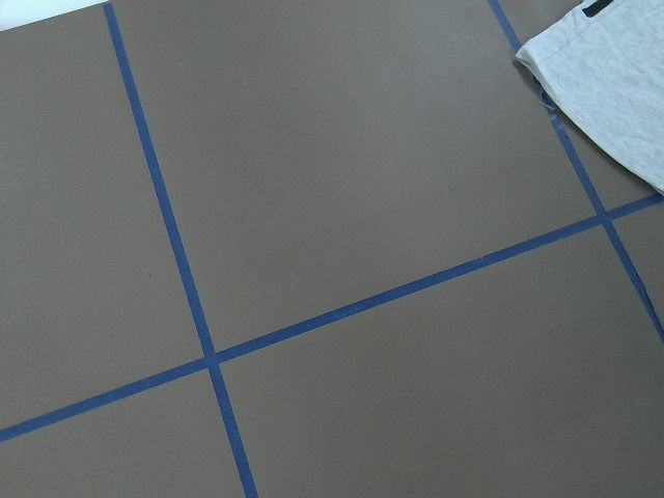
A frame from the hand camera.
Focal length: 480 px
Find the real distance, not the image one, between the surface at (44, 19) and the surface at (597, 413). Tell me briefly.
675 mm
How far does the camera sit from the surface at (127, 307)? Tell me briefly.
About 442 mm.
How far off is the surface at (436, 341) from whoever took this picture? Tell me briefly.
Approximately 445 mm.
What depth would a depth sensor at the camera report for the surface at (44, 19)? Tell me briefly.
507 mm.
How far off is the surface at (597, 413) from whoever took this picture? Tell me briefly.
It's 435 mm away.
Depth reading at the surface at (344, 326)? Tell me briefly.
445 mm, roughly.
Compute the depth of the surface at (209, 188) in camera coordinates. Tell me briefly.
Around 471 mm.
